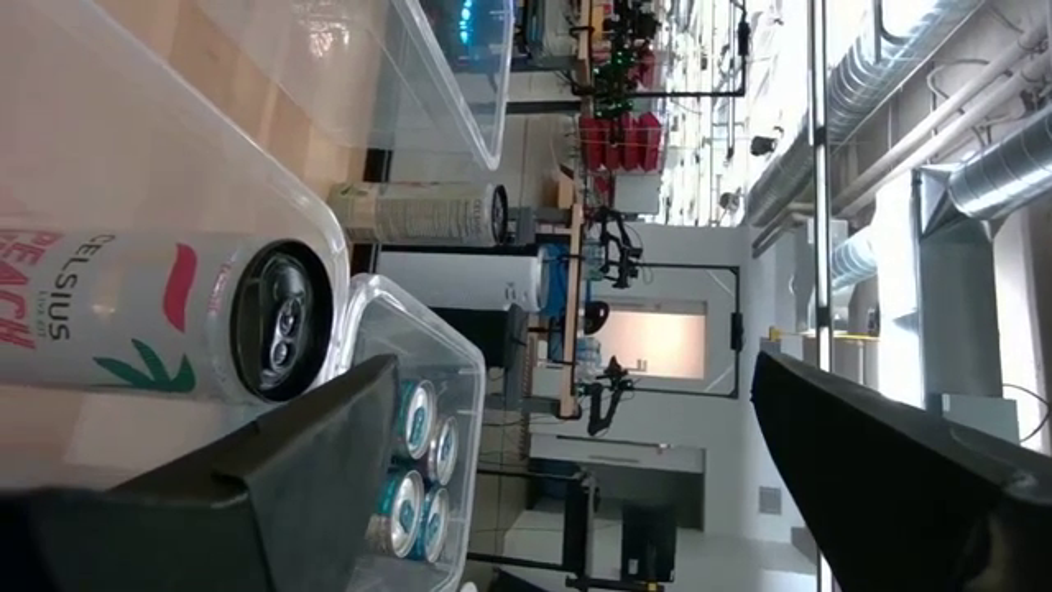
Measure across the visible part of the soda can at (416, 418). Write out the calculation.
Actual size ≈ 5.1 cm
Edges: (410, 460), (422, 380)
Size in pixels = √((422 − 410)² + (460 − 380)²) = 81 px
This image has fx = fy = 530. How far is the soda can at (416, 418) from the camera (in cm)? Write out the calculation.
Distance = focal length × actual size ÷ size in pixels = 530 × 5.1 ÷ 81 = 33.4 cm
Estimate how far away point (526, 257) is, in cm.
119.6
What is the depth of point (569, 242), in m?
3.152
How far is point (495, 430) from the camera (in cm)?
379.8
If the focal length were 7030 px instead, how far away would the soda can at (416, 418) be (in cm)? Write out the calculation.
Distance = focal length × actual size ÷ size in pixels = 7030 × 5.1 ÷ 81 = 442.6 cm
